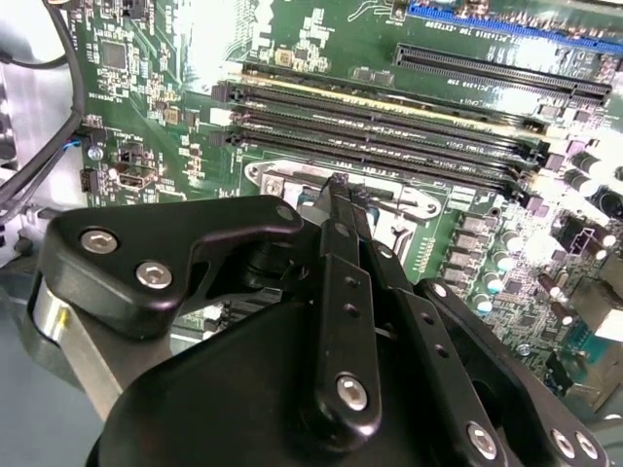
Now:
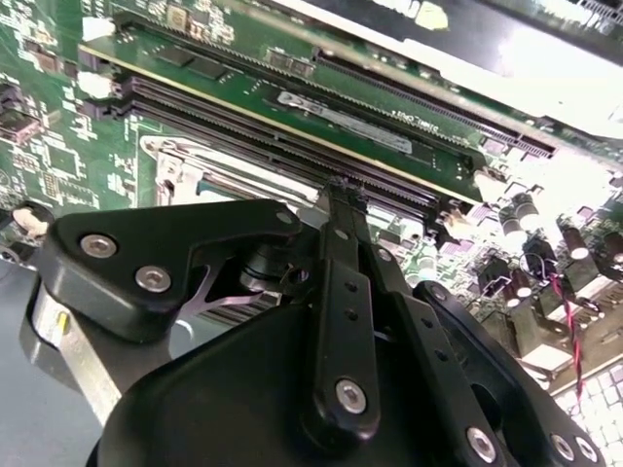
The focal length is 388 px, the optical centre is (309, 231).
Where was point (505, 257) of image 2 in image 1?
[580, 215]
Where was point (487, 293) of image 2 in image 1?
[574, 250]
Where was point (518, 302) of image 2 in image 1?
[606, 253]
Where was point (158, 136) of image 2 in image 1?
[261, 162]
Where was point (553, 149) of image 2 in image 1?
[602, 96]
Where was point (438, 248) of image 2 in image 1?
[525, 206]
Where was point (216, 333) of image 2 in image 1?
hidden
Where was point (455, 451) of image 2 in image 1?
on the gripper
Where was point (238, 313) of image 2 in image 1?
hidden
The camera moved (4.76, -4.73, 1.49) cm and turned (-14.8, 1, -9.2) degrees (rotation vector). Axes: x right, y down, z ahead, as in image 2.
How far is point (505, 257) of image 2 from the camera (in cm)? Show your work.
Same point in image 1: (580, 215)
Lens distortion: small
Without the rotation = (580, 215) rotated by (14.8, -1, 9.2) degrees = (585, 157)
Shift in y = 157 - 257 = -100 px
Pixels from centre = 157 - 231 = -74 px
Depth = (focal length * move down - pixels from centre * move ahead) / shift = (388 * (-4.73) - (-74) * 1.49) / (-100) = (-1835.24 - (-110.26)) / (-100) = -1724.98 / (-100) = 17.2 cm
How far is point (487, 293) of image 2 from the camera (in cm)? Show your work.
Same point in image 1: (574, 250)
Lens distortion: small
Without the rotation = (574, 250) rotated by (14.8, -1, 9.2) degrees = (568, 191)
Shift in y = 191 - 293 = -102 px
Pixels from centre = 191 - 231 = -40 px
Depth = (focal length * move down - pixels from centre * move ahead) / shift = (388 * (-4.73) - (-40) * 1.49) / (-102) = (-1835.24 - (-59.6)) / (-102) = -1775.64 / (-102) = 17.4 cm
